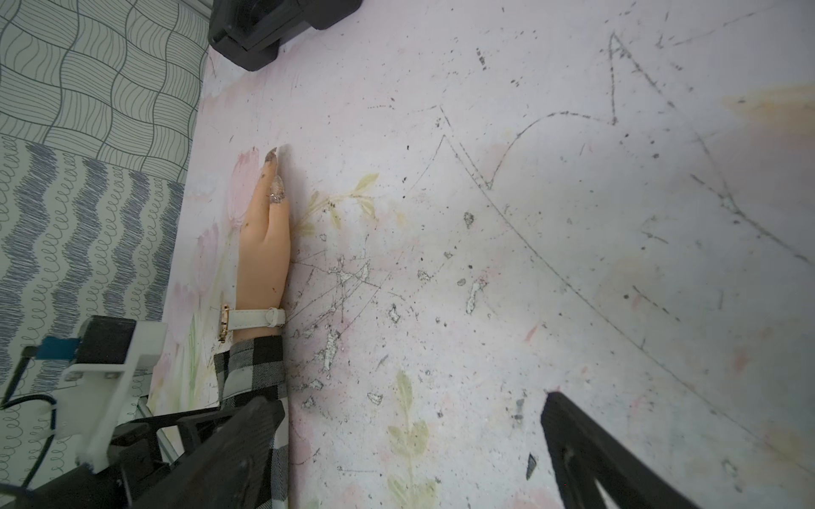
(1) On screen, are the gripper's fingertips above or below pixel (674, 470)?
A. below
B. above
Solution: B
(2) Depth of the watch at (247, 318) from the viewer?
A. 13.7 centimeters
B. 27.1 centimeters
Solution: B
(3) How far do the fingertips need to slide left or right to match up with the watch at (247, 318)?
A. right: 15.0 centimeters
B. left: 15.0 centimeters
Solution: B
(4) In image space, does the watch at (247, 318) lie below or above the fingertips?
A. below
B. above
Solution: B
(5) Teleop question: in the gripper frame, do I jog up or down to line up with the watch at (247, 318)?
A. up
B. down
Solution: B
